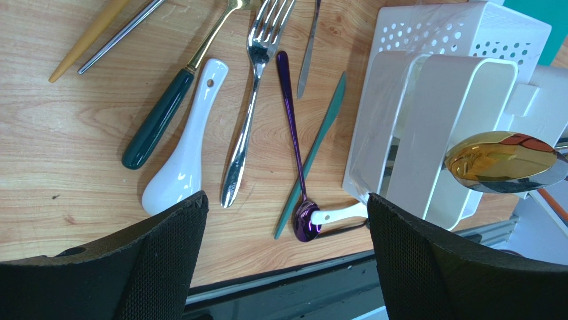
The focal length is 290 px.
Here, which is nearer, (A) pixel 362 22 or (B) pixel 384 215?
(B) pixel 384 215

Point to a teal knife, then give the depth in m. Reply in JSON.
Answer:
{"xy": [333, 109], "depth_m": 0.297}

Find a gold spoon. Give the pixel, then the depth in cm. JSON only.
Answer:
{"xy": [500, 160], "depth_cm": 15.8}

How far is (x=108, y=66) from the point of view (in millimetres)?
188

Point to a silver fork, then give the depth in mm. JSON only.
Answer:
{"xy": [250, 106], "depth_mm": 247}

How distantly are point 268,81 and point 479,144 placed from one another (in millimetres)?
165

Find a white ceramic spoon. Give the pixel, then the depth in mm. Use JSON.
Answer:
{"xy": [180, 153], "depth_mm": 222}

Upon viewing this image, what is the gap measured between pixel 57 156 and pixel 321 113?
0.717ft

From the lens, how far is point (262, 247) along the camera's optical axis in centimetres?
32.2

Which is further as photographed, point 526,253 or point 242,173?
point 526,253

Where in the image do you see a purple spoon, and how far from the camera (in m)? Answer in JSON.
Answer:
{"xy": [293, 133], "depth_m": 0.281}

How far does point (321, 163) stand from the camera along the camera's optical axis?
31.9cm

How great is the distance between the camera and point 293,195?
12.23 inches

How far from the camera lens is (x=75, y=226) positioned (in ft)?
0.70

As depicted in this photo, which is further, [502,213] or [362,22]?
[502,213]

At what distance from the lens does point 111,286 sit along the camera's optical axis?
0.224ft

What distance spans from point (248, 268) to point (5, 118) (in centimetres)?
24.4

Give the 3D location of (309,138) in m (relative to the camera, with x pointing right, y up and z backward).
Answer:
(0.022, 0.025, -0.297)

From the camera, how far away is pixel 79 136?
0.20 m

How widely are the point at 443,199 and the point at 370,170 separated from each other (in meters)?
0.06

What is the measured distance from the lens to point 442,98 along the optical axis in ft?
0.61

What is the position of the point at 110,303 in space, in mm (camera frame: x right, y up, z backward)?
(-43, -34, -68)
